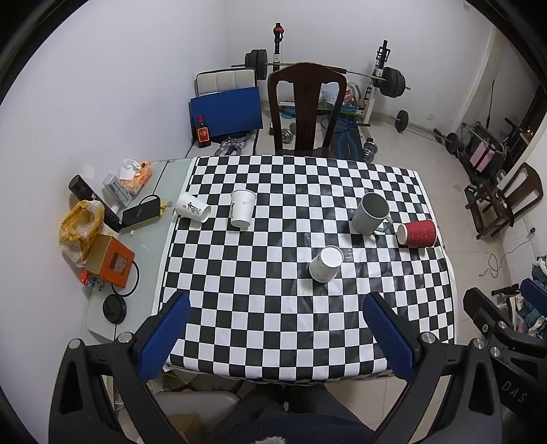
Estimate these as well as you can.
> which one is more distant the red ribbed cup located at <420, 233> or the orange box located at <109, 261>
the red ribbed cup
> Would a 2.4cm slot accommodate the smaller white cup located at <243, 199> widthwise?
no
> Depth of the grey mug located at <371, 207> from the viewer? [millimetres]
529mm
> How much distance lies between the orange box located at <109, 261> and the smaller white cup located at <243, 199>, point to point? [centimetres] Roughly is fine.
40cm
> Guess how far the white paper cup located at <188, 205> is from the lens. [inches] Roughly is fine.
21in
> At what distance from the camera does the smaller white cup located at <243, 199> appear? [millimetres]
535mm
